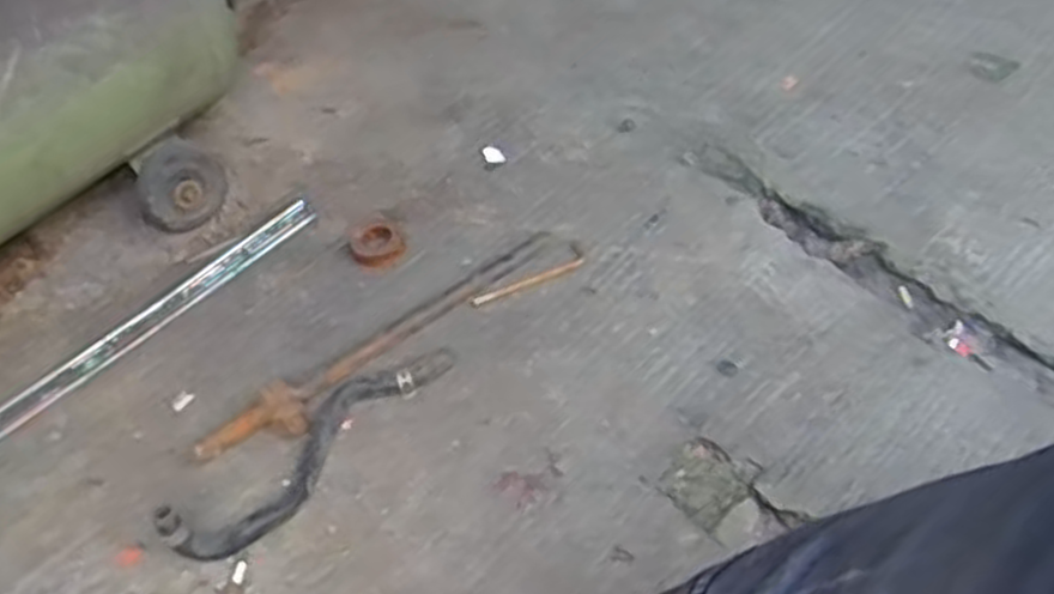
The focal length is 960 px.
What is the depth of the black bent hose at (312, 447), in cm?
100.3
